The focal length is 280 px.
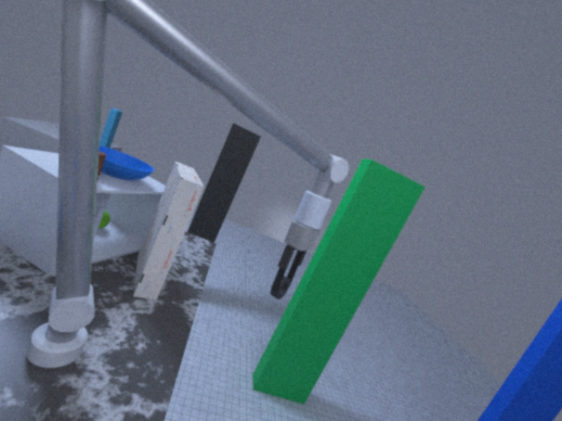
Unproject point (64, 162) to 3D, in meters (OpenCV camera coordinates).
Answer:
(-0.270, -0.060, 0.354)

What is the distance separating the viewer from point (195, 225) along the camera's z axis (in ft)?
7.357

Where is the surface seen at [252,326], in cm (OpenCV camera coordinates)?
(-24.0, 99.9, 240.3)

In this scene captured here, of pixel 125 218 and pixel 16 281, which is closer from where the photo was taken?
pixel 16 281

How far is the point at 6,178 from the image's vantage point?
2.048ft

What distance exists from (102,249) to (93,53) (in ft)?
1.960

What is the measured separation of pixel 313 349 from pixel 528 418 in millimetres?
1106

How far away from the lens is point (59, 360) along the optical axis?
42.7 cm

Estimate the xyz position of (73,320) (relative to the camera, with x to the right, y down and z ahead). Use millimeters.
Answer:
(-309, 165, 422)

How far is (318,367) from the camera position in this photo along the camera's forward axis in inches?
70.53

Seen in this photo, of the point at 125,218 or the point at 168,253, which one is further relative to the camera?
the point at 125,218

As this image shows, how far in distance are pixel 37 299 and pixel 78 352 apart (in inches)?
6.78

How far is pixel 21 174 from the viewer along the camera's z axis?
61.3 cm

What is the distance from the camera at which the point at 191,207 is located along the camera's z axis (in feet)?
2.111

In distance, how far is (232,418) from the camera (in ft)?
5.017

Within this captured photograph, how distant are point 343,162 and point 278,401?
1757mm

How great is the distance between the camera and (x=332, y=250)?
1.622 metres

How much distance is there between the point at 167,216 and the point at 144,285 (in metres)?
0.179

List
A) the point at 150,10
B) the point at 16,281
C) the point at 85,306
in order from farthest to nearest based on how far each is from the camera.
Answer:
the point at 16,281 → the point at 85,306 → the point at 150,10

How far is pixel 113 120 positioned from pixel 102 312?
2.306 m

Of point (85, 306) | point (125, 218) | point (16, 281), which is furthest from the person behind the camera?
point (125, 218)

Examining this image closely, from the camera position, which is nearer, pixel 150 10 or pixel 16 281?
pixel 150 10

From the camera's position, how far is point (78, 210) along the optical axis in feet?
1.238
